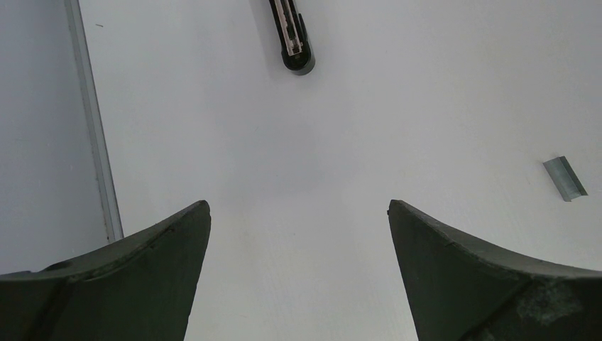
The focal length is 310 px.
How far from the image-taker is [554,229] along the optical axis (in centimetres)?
24.1

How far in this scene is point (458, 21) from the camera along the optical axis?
275mm

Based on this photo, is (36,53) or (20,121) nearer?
(20,121)

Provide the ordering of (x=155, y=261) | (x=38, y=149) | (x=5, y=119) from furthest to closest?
(x=38, y=149) > (x=5, y=119) > (x=155, y=261)

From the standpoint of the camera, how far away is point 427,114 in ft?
0.897

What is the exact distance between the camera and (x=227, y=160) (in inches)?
12.48

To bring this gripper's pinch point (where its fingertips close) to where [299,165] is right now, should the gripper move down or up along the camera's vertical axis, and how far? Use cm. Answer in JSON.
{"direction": "up", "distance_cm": 2.4}

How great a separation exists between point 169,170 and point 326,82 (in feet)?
0.631

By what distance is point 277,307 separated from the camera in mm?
289

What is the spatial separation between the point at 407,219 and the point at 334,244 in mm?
164

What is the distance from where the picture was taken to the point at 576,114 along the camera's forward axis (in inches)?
9.64

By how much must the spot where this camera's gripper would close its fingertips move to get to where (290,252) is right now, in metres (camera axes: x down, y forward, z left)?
(0.058, 0.142, 0.010)

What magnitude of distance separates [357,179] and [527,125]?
0.485 feet

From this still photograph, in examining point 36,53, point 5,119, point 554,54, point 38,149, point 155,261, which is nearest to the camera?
point 155,261

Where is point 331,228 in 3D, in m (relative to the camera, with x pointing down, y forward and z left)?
(0.051, 0.284, -0.026)

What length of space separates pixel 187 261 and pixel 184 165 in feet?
0.759

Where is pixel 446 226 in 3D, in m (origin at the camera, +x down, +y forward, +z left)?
(0.019, 0.106, -0.049)

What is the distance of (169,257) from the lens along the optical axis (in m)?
0.103

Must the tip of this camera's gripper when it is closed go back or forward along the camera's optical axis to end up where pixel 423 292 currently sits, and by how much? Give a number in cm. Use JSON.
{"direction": "back", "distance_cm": 4.1}

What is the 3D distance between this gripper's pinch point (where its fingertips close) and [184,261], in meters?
0.057

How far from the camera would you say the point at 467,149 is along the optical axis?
262 millimetres

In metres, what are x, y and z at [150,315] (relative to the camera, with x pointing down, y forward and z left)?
(0.042, 0.090, 0.045)

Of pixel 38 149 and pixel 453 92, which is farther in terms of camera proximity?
pixel 38 149

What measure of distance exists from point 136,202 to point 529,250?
381mm

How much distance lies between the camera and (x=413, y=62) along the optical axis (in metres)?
0.281

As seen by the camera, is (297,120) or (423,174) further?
(297,120)

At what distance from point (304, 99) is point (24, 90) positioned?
0.324 meters
